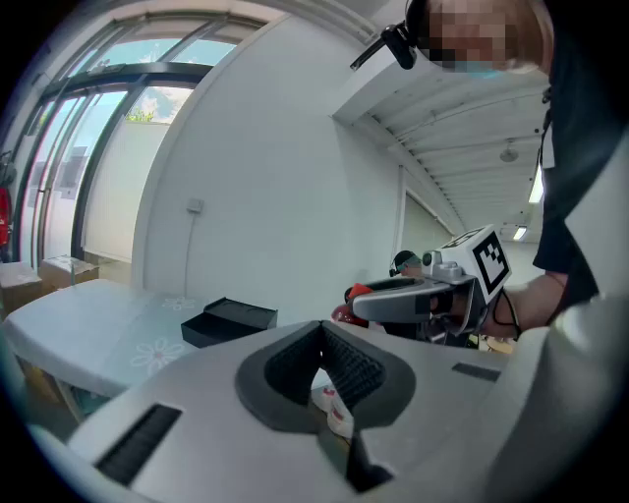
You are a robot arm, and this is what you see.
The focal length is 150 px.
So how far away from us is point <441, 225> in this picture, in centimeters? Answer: 297.4 cm
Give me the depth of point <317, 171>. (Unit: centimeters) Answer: 114.1 cm
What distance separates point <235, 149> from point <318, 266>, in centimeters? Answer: 106.6 cm
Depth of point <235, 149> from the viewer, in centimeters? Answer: 83.6 cm
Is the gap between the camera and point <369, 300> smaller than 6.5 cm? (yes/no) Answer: No
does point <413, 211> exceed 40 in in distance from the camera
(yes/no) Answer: Yes
